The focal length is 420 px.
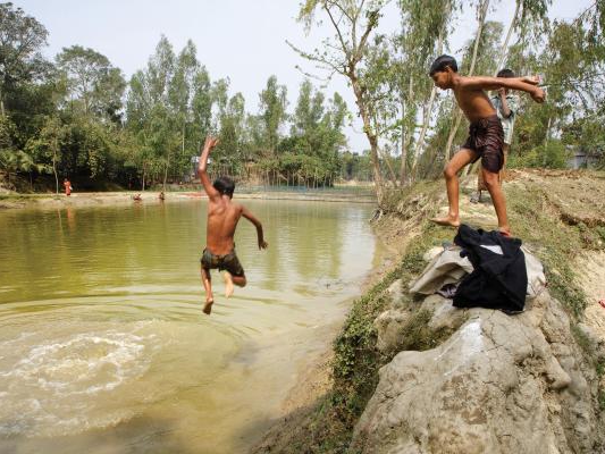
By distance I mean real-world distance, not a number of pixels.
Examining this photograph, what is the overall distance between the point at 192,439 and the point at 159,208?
2917 centimetres

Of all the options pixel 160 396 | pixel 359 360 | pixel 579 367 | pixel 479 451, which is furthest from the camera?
pixel 160 396

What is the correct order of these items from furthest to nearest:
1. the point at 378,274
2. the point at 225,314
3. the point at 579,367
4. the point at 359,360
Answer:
the point at 378,274 → the point at 225,314 → the point at 359,360 → the point at 579,367

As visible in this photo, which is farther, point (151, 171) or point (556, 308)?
point (151, 171)

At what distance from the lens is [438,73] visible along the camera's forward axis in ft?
15.0

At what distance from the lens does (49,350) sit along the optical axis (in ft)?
23.9

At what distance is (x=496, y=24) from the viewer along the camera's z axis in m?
29.1

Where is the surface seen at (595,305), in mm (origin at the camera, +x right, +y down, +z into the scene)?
(4989, 1344, 7146)

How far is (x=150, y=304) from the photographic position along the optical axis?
31.4 feet

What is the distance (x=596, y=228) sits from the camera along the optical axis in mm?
10189

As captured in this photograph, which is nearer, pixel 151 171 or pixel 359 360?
pixel 359 360

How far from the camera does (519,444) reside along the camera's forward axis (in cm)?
259

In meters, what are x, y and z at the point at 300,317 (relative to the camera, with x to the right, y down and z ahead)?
(-0.05, 1.85, 8.67)

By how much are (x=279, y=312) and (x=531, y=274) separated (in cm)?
598

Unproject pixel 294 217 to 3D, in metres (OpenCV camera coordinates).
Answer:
(-0.51, -0.63, 27.44)

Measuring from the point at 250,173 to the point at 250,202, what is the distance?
21.4 metres

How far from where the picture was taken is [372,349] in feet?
14.4

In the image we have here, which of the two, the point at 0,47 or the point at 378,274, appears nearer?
the point at 378,274

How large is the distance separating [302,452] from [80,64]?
67479mm

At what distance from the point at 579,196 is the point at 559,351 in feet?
31.3

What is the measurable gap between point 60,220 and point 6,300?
15.1 meters

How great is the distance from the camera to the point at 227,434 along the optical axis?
16.0 feet

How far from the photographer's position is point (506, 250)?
3.52 meters
